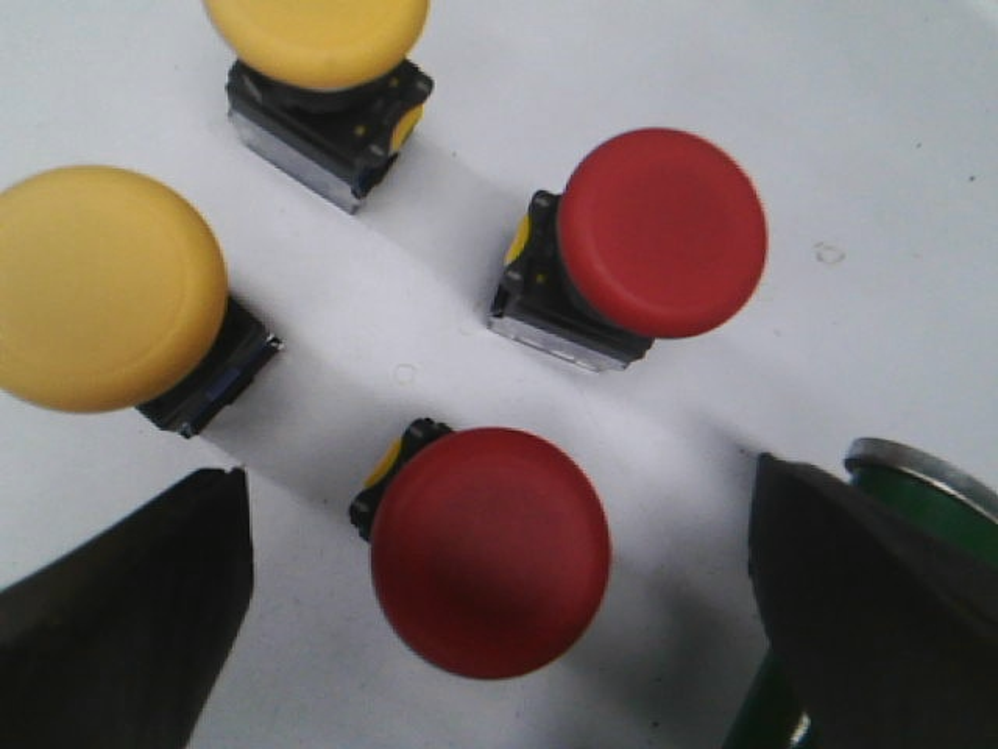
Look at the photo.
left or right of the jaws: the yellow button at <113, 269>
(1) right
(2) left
(2)
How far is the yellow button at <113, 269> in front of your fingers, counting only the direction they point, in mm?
16 mm
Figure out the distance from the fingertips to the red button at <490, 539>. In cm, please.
0.5 cm
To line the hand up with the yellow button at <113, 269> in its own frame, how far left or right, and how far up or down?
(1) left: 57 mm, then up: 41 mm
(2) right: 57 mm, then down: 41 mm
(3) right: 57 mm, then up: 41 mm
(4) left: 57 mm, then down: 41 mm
(1)
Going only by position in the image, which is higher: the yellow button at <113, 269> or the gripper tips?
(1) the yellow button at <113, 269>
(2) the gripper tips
(1)
